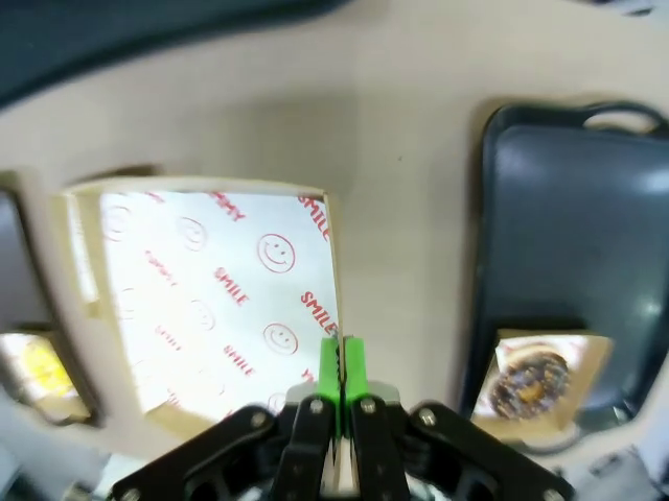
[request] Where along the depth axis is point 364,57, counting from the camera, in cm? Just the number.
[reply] 26.9
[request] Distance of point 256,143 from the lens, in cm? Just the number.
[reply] 30.3
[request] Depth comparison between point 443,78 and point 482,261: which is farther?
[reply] point 482,261
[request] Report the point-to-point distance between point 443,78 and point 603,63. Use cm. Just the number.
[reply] 15.7
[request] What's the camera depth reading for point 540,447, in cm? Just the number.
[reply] 39.8
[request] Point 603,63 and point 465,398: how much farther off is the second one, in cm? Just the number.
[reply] 14.3
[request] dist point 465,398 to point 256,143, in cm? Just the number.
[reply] 33.9
